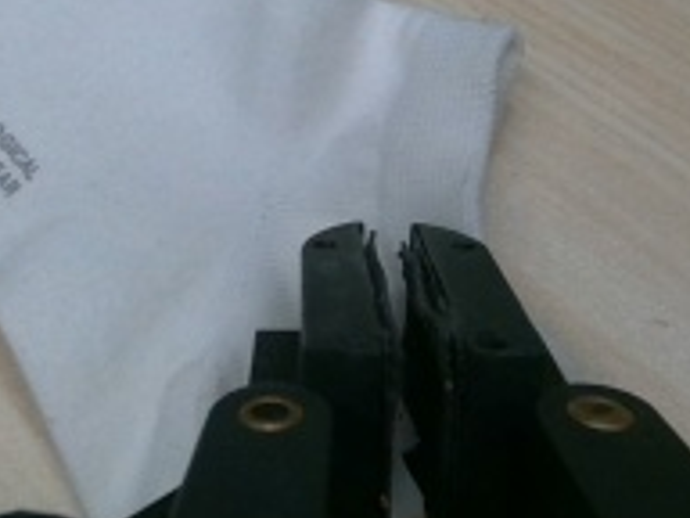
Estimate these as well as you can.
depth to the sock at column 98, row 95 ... 13.3 cm
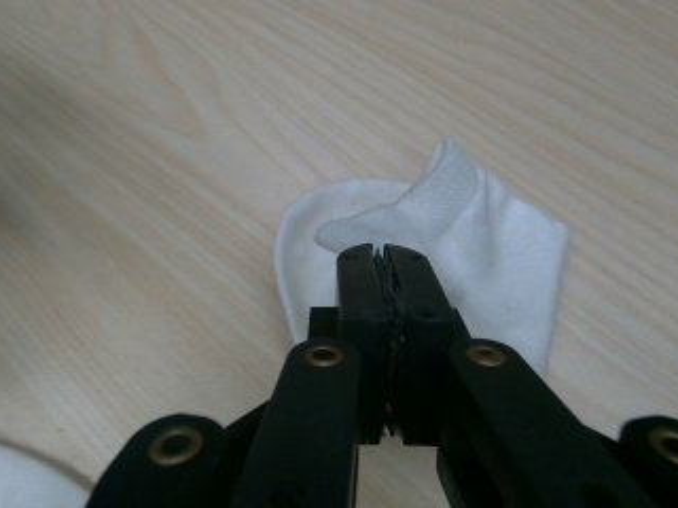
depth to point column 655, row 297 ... 16.7 cm
